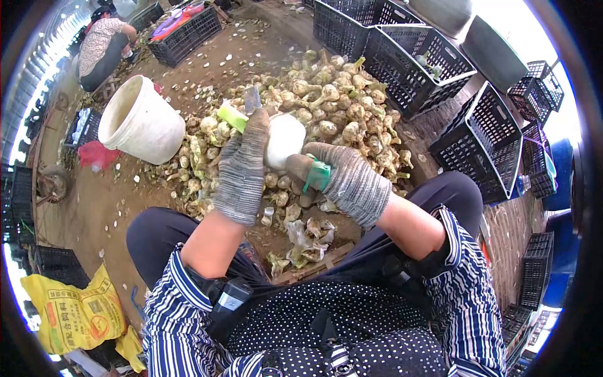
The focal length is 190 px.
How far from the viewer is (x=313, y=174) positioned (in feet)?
0.649

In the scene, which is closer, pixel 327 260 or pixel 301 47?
pixel 327 260

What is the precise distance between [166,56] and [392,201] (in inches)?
53.58

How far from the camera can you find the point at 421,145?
0.572 metres

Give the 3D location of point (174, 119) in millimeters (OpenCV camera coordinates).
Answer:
(-479, -280, 651)

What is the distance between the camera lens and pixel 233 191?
200mm

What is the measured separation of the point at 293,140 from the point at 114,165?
1.143m

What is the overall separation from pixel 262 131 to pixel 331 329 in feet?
0.847

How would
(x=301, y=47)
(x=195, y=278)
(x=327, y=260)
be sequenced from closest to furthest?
(x=195, y=278) → (x=327, y=260) → (x=301, y=47)

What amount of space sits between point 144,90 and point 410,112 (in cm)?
91.2

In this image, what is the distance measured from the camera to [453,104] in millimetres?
607

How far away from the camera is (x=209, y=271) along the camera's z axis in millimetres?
193

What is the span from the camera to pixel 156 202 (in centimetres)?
67.8

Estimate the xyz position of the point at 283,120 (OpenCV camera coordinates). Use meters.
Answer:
(-0.009, -0.078, 0.215)

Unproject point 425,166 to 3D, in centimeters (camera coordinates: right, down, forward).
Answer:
(47.3, -7.6, 55.8)

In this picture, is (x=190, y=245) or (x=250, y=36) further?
(x=250, y=36)

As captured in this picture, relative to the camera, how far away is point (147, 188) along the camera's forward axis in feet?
2.285

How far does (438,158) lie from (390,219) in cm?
57.2

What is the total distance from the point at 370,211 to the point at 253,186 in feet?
0.409

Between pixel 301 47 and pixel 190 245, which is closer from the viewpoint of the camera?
pixel 190 245

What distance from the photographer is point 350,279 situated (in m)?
0.287

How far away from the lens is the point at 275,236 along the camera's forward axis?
652 millimetres

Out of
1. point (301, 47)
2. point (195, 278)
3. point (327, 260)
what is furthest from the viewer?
point (301, 47)
